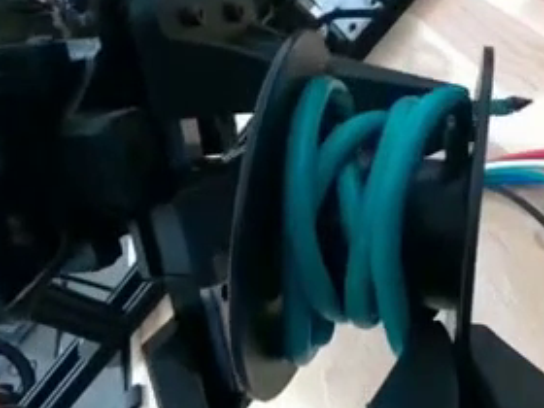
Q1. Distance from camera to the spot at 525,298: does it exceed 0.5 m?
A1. Nope.

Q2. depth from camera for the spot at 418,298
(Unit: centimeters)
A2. It's 11.3 cm away.

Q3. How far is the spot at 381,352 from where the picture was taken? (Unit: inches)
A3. About 15.4 in from the camera.

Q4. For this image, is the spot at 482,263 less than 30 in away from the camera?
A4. Yep.

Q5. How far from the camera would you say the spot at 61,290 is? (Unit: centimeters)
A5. Estimated at 68.6 cm.

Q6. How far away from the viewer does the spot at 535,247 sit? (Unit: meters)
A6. The spot at 535,247 sits about 0.329 m away.

